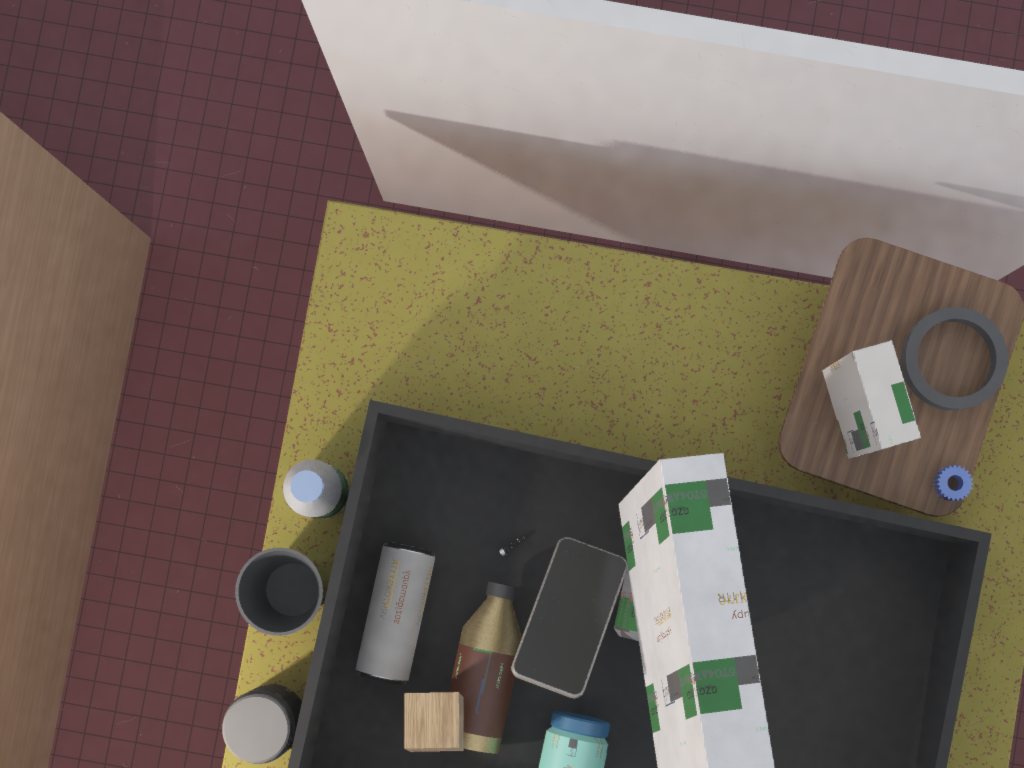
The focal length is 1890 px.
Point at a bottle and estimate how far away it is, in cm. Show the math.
Position in the image: (316, 489)
Edge pixels: (310, 516), (322, 462)
Span in the image = √((322 − 310)² + (516 − 462)²) = 55 px
Physical span ≈ 5.2 cm
Depth = focal length × physical span ÷ span in the image = 1890 × 5.2 ÷ 55 = 178.7 cm
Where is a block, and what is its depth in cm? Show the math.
Position in the image: (433, 722)
Edge pixels: (404, 721), (462, 721)
Span in the image = 462 − 404 = 58 px
Physical span ≈ 5.5 cm
Depth = focal length × physical span ÷ span in the image = 1890 × 5.5 ÷ 58 = 179.2 cm
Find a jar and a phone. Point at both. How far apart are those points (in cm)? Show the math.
Jar: at (262, 723), depth ≈ 176.8 cm
Phone: at (569, 617), depth ≈ 177.8 cm
Offset in the image plane ≈ 30.4 cm
Depth offset = 177.8 − 176.8 = 1.0 cm
Total distance = √(offset in the image plane² + depth offset²) = √(30.4² + 1.0²) = 30.4 cm
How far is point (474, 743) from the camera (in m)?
1.817
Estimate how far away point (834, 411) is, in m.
1.832
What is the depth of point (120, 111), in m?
2.562
